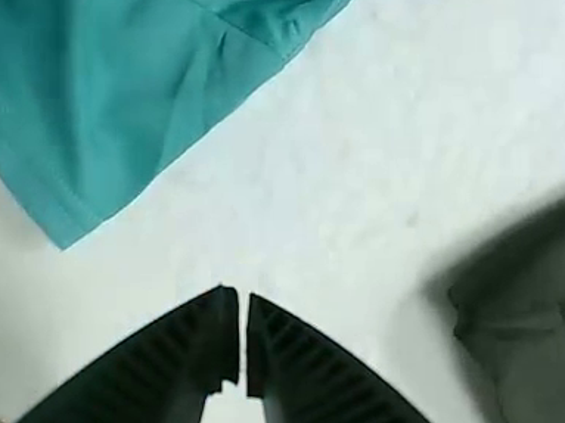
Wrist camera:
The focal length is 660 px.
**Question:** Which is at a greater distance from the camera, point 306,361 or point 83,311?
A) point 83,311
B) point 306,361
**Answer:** A

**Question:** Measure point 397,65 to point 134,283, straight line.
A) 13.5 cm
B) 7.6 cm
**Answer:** A

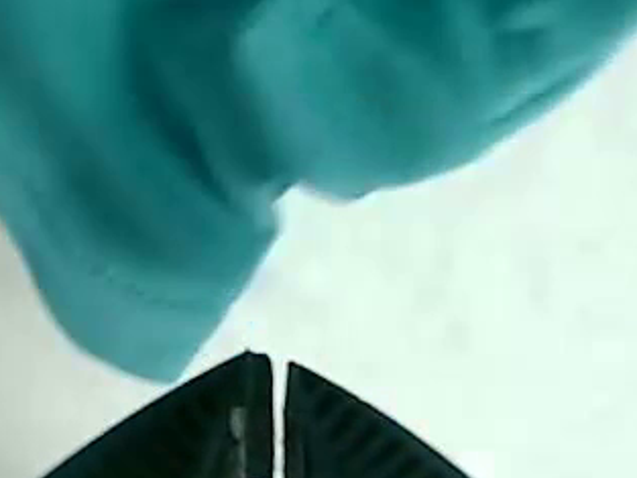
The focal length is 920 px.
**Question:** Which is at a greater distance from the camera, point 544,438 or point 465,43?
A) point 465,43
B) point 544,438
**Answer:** B

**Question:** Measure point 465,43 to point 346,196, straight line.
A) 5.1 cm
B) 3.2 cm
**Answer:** B

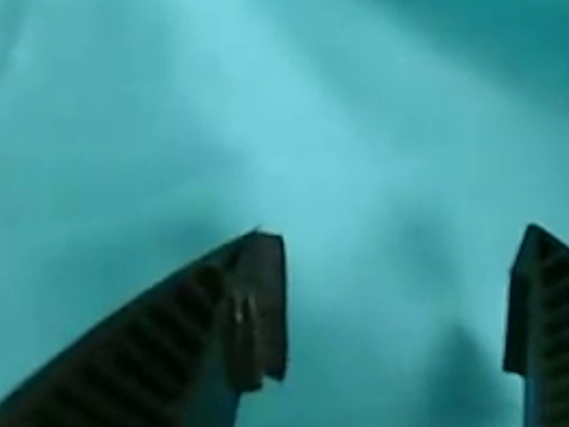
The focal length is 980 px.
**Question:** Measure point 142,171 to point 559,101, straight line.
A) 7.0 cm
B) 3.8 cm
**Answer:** A

